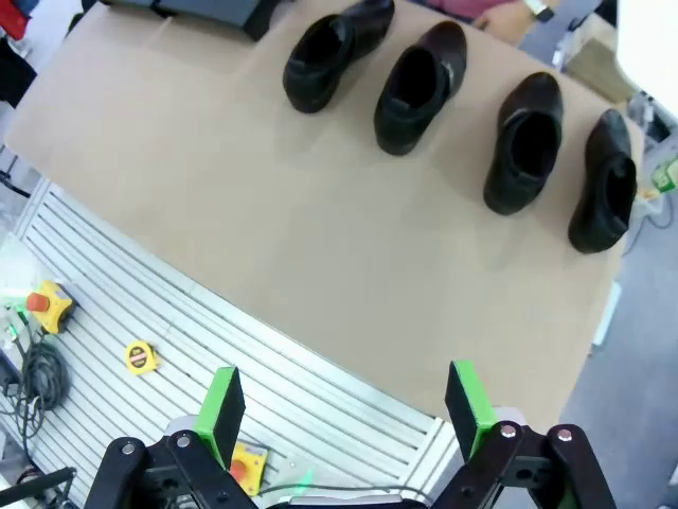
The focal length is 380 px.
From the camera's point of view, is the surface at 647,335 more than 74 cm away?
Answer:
Yes
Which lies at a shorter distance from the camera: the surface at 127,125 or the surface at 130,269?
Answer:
The surface at 127,125
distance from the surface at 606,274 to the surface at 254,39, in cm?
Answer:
64.2 cm
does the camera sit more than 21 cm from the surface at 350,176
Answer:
Yes
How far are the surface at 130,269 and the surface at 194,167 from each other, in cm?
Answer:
26.5 cm
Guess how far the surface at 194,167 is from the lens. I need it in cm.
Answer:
51.3 cm
